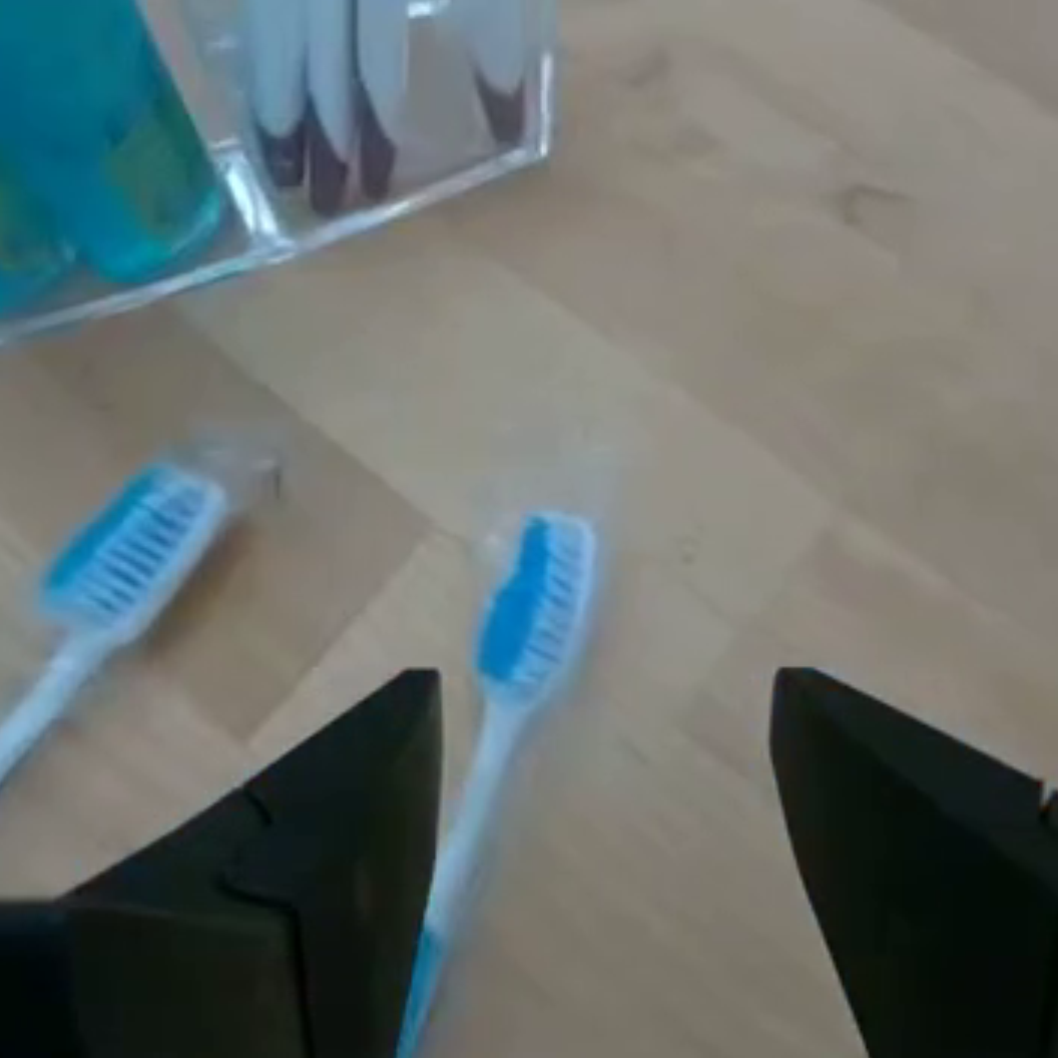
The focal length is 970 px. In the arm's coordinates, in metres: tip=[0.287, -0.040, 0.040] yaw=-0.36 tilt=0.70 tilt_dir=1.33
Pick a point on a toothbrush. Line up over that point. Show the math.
Toothbrush: at (539, 620)
Where the gripper would land: (609, 750)
Error right in the image: about -0.010 m
Error up in the image: about 0.018 m
Image right, in the arm's axes = (cos(yaw), sin(yaw)) = (cos(-0.36), sin(-0.36)) = (0.936, -0.352)
Image up, in the arm's axes = (-sin(yaw), cos(yaw)) = (0.352, 0.936)
Move = error right * image right + error up * image up = -0.010 * (0.936, -0.352) + 0.018 * (0.352, 0.936) = (-0.003, 0.020) m
New position = tip + move = (0.287, -0.040) + (-0.003, 0.020) = (0.284, -0.020) m
Length of the move = sqrt((-0.003)^2 + 0.020^2) = 0.02022 m
Already lined up (within 0.02 m)? 0.02022 >= 0.02, so no
